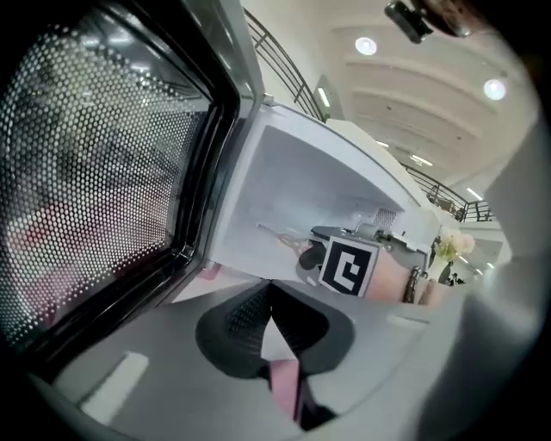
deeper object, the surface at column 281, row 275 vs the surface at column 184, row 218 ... The surface at column 281, row 275
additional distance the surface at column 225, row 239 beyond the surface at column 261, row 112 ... 57 millimeters
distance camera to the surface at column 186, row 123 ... 67 millimeters
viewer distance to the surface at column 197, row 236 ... 123 millimeters
